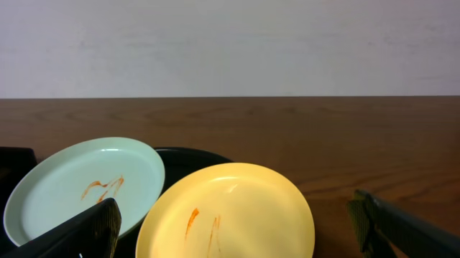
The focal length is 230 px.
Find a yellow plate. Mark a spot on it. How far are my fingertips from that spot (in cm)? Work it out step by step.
Where the fingertips would meet: pixel (227, 213), depth ≈ 9.5 cm
Yellow plate: pixel (232, 213), depth ≈ 27.2 cm
Ahead = object depth - fingertip depth = 27.2 - 9.5 = 17.7 cm
Right of the fingertips ≈ 0.6 cm
Down from the fingertips ≈ 6.6 cm
Total distance = sqrt(ahead^2 + right^2 + down^2) = sqrt(17.7^2 + 0.6^2 + 6.6^2) = 18.9 cm
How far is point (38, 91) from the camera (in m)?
0.646
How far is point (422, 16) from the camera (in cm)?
50.2
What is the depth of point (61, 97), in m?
0.650
